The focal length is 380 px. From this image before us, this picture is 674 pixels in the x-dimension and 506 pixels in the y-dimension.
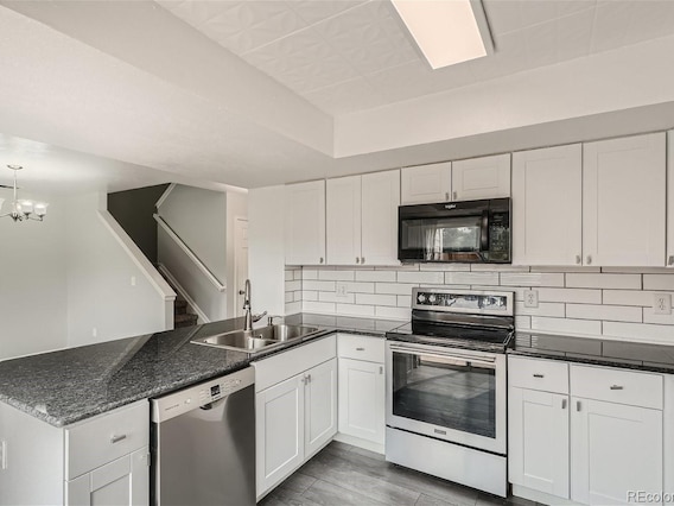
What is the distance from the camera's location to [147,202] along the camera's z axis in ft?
22.8

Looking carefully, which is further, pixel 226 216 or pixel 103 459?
pixel 226 216

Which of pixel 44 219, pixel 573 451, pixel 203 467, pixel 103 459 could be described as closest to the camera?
pixel 103 459

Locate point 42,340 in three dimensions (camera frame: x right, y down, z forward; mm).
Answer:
(-4302, 1271, 5393)

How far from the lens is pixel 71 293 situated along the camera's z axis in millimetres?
5665

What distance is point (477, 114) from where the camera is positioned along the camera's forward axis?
216 cm

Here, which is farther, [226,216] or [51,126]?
[226,216]

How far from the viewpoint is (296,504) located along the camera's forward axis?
2.23 meters

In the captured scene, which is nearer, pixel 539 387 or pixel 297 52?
pixel 297 52

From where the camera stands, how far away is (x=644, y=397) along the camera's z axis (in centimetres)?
197

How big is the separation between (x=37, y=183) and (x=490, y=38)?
5.22 m

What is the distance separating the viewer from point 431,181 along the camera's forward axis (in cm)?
281

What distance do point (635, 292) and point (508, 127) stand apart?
1.34m

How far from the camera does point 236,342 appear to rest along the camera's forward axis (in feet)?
8.82

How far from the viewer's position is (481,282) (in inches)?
113

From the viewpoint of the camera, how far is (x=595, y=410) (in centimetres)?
207

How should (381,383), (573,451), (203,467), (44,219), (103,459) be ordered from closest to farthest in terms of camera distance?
(103,459)
(203,467)
(573,451)
(381,383)
(44,219)

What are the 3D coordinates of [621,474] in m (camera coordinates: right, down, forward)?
(1.46, 1.14, 2.02)

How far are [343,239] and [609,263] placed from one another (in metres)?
1.79

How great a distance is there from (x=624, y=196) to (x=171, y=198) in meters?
6.18

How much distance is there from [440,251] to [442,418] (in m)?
1.09

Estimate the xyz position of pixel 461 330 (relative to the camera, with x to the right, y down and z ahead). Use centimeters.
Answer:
(89, 56, 277)

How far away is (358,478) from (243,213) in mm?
4329
